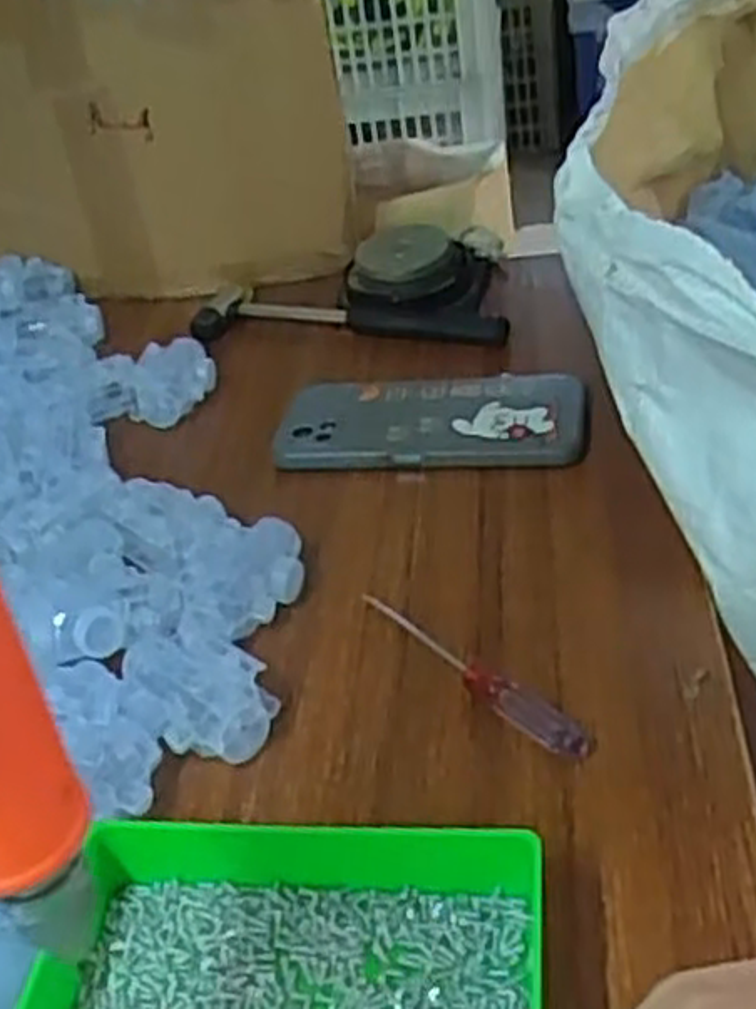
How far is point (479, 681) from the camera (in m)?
0.460
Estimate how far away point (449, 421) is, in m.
0.618
